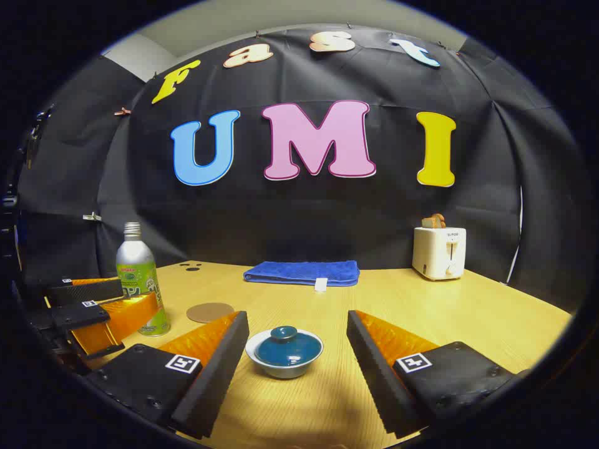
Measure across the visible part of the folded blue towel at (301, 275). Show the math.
Real size ≈ 36.6 cm
Edges: (243, 276), (359, 275)
Size in pixels = √((359 − 243)² + (276 − 275)²) = 116 px
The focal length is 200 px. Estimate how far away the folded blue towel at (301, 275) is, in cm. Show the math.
Distance from the camera = focal length × real size / size in pixels = 200 × 36.6 / 116 = 63.1 cm
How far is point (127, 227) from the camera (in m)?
0.208
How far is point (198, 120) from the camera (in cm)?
65.3
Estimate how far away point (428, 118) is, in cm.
49.0
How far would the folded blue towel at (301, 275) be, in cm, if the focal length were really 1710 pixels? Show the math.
Distance from the camera = focal length × real size / size in pixels = 1710 × 36.6 / 116 = 539.5 cm
